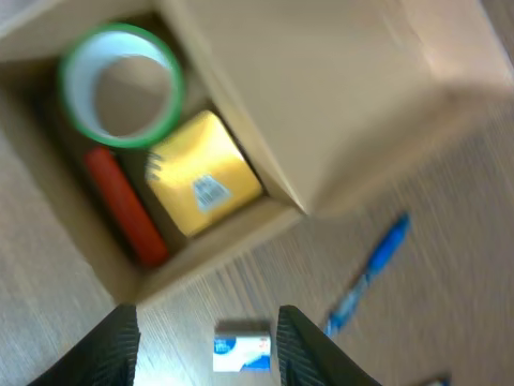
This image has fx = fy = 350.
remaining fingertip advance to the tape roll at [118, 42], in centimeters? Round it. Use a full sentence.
Looking down the gripper's axis, the fingertips are behind the tape roll at [118, 42] by 22 cm.
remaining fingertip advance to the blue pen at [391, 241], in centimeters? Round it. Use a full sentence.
Looking down the gripper's axis, the fingertips are behind the blue pen at [391, 241] by 19 cm.
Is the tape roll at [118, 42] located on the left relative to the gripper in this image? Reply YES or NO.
YES
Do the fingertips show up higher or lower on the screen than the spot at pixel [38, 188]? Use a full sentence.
In the image, the fingertips appear lower than the spot at pixel [38, 188].
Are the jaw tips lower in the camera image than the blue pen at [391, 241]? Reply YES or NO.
YES.
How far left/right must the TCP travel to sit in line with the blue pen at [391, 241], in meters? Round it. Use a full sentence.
The arm's lateral step to align the jaws with the blue pen at [391, 241] is 0.16 m to the right.
